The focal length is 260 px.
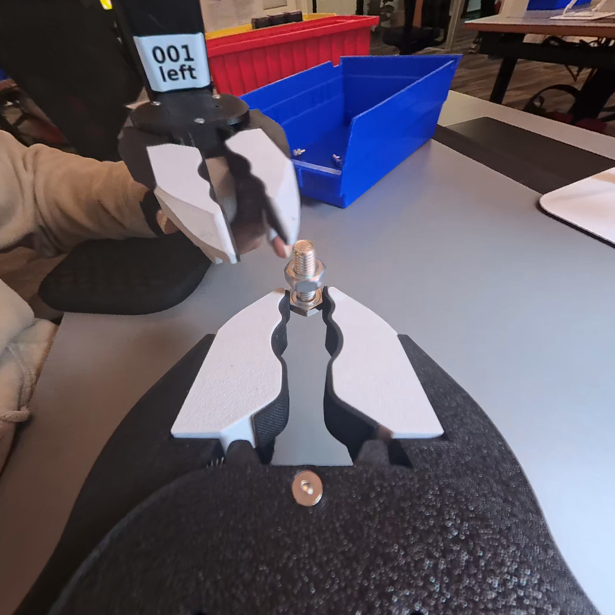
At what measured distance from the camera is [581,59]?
1.193 metres

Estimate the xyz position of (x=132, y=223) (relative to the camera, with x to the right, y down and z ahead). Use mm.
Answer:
(-197, -95, 289)

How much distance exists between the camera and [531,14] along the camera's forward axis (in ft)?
4.776

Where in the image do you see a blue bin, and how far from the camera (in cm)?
(392, 149), 35.3 cm

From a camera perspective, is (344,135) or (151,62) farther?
(344,135)

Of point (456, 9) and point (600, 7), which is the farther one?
point (456, 9)

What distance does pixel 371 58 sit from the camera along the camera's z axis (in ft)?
1.447

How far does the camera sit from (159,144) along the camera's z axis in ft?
0.491

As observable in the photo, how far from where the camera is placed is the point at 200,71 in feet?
0.572

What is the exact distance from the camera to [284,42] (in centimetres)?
57.9

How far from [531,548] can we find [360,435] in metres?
0.035

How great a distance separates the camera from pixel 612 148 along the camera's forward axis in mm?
358

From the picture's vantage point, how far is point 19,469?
0.179 metres

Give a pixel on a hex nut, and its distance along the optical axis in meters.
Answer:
[304, 273], 0.110 meters

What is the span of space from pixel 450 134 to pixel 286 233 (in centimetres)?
49.3

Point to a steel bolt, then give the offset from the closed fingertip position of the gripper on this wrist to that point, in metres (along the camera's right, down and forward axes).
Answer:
(303,253), offset (-0.001, -0.014, -0.039)

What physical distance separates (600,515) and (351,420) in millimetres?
172

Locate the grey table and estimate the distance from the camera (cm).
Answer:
(449,283), 24.1 cm

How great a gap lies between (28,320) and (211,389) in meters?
0.297

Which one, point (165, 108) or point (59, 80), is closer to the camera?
point (165, 108)

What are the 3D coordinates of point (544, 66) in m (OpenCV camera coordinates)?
(2.880, -2.931, 3.141)

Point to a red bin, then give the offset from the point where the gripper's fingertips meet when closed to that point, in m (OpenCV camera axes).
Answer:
(286,50), offset (-0.049, -0.583, 0.449)
